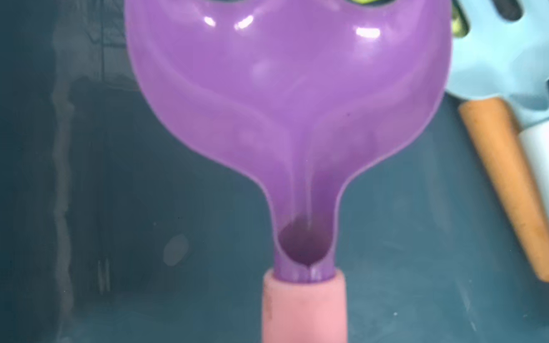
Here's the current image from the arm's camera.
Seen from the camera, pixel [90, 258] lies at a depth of 0.174 meters.
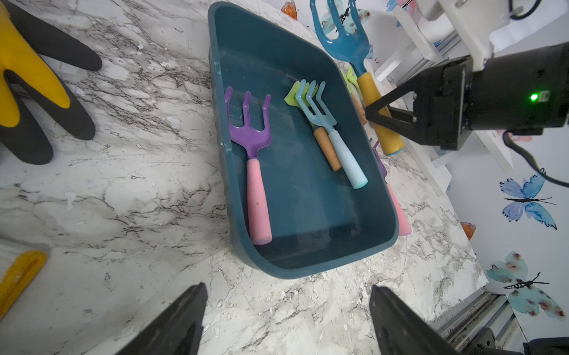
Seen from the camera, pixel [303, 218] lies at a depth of 0.287 meters.
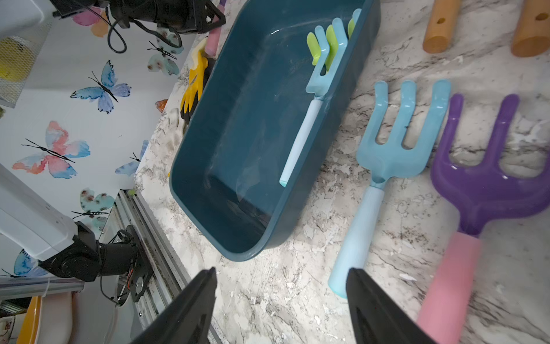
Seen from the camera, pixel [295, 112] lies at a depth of 0.294 meters.
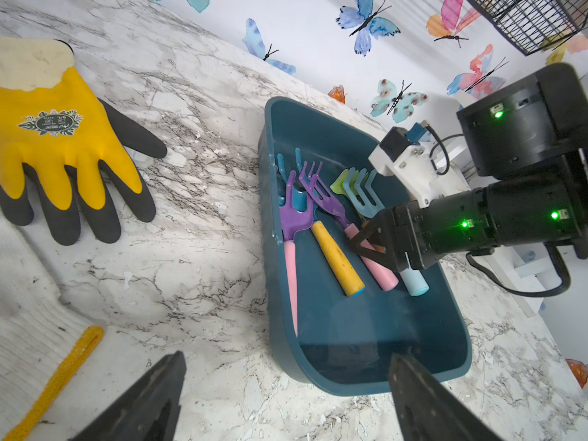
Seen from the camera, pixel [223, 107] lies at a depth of 0.396 meters.
